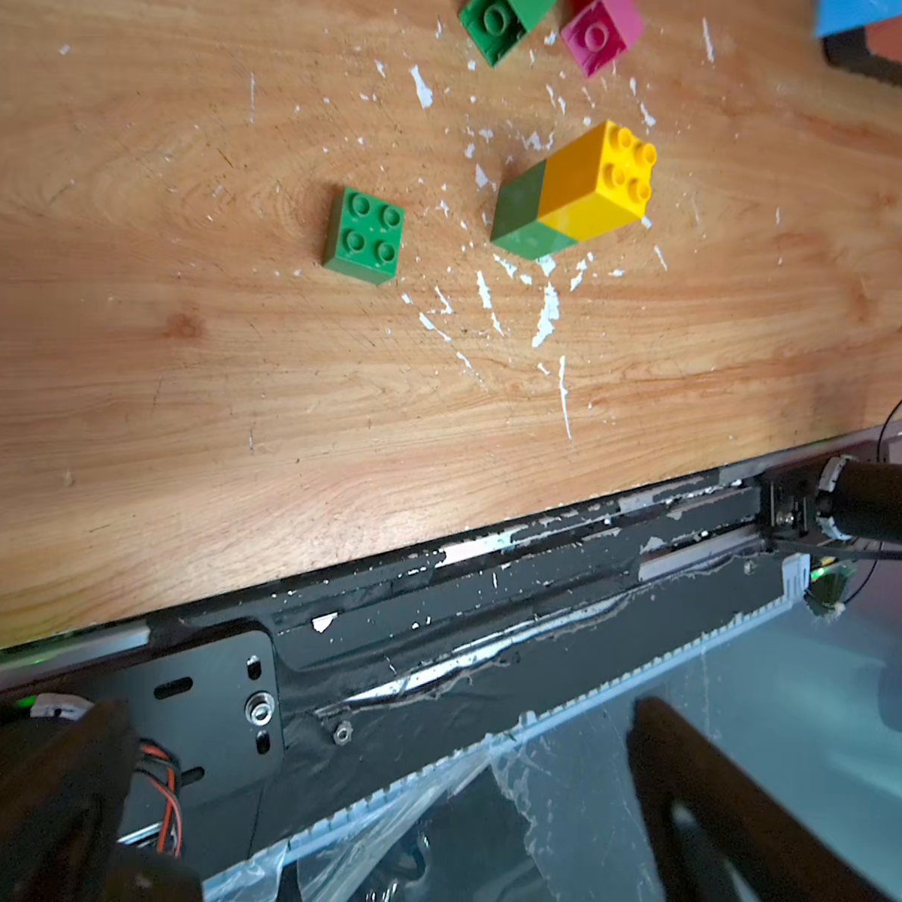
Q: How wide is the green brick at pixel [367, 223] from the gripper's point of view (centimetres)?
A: 3.3 cm
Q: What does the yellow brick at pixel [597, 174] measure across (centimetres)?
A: 4.9 cm
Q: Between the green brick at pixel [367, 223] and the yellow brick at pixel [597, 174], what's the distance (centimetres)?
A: 10.4 cm
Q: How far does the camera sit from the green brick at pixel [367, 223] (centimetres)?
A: 23.7 cm
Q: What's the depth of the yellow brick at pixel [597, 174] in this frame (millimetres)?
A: 224 mm
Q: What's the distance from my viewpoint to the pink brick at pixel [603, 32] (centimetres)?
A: 29.1 cm
